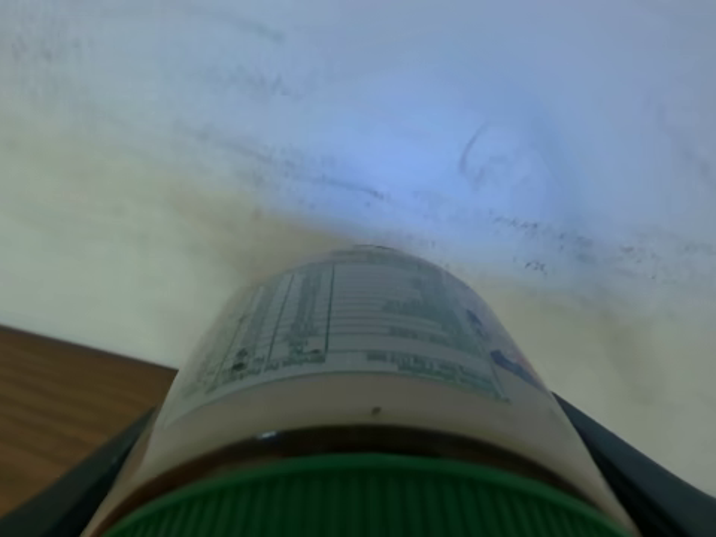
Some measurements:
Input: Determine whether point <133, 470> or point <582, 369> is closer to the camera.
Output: point <133, 470>
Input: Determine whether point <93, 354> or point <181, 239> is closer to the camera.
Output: point <181, 239>
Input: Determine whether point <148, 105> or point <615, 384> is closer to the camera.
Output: point <148, 105>
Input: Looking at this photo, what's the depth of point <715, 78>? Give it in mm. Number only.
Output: 130
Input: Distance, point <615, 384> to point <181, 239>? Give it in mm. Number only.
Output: 198
